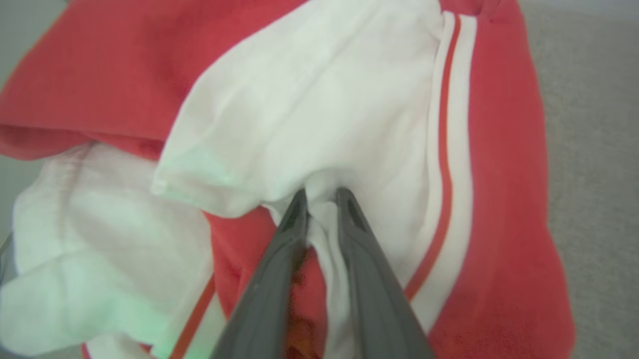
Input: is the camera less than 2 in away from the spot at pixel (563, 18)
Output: no
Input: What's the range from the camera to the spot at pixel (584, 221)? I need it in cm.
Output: 10.2 cm
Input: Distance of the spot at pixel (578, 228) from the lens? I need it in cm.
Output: 10.1 cm
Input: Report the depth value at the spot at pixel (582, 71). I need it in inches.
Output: 5.1 in
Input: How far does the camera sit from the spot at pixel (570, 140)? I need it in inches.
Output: 4.5 in
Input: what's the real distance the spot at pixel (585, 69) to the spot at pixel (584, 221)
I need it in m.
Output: 0.096 m
